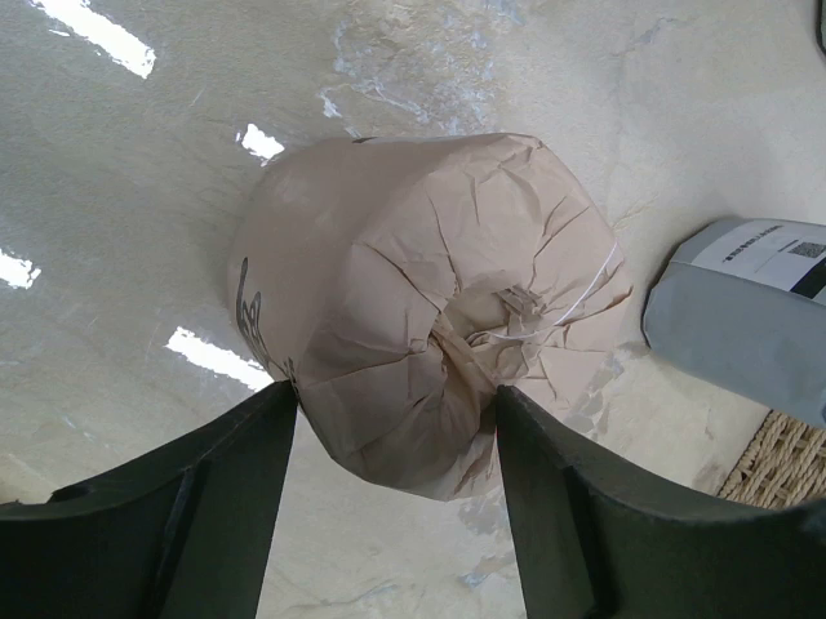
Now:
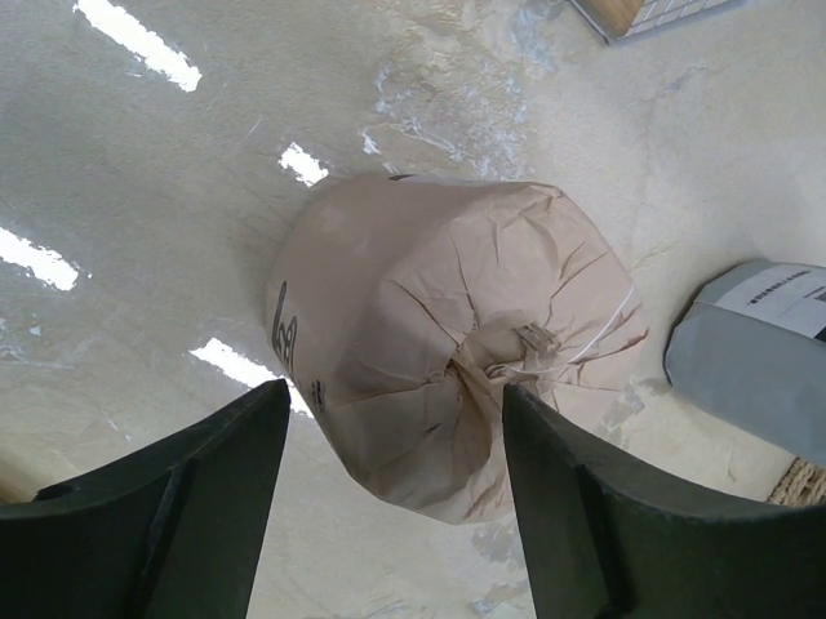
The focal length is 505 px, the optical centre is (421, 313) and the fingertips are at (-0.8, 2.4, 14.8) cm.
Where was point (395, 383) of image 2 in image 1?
[375, 356]
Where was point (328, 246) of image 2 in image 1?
[290, 216]
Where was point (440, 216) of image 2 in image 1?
[414, 171]
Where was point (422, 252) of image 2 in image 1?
[397, 211]
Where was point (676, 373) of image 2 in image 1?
[654, 335]
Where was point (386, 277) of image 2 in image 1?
[359, 241]
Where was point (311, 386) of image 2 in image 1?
[283, 365]
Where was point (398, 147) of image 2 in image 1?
[360, 110]
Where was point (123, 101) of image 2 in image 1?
[48, 62]
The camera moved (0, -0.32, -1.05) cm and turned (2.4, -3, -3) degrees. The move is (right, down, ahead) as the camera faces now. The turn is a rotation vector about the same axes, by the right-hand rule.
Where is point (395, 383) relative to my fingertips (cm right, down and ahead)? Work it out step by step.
In image 1: (375, 356)
Lens distortion: small
Without the rotation = (375, 356) rotated by (-2.4, 3, 3) degrees = (399, 375)
Parallax in y = 375 − 383 = -8 px, too small to triangulate
Estimated depth ≈ 13.1 cm
Right of the camera = (x − centre x) × depth / focal length = (395 − 421) × 13.1 / 505 = -0.7 cm
Down from the camera = (y − centre y) × depth / focal length = (383 − 313) × 13.1 / 505 = 1.8 cm
From the fingertips = (right, down, depth) − fingertips = (-0.7, 1.8, 13.1) − (-0.8, 2.4, 14.8) = (0.1, -0.6, -1.7) cm
Between the fingers? maybe
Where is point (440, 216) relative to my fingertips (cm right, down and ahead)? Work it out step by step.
In image 1: (414, 171)
Lens distortion: small
Without the rotation = (414, 171) rotated by (-2.4, 3, 3) degrees = (447, 194)
Parallax in y = 194 − 216 = -22 px
Pixels from centre = 194 − 313 = -119 px
Depth = (focal length × move down − pixels from centre × move ahead) / parallax = (505 × (-0.32) − (-119) × (-1.05)) / (-22) = (-161.6 − 124.95) / (-22) = -286.55 / (-22) = 13.0 cm
Right of the camera = (x − centre x) × depth / focal length = (440 − 421) × 13.0 / 505 = 0.5 cm
Down from the camera = (y − centre y) × depth / focal length = (216 − 313) × 13.0 / 505 = -2.5 cm
From the fingertips = (right, down, depth) − fingertips = (0.5, -2.5, 13.0) − (-0.8, 2.4, 14.8) = (1.3, -4.9, -1.8) cm
Between the fingers? no
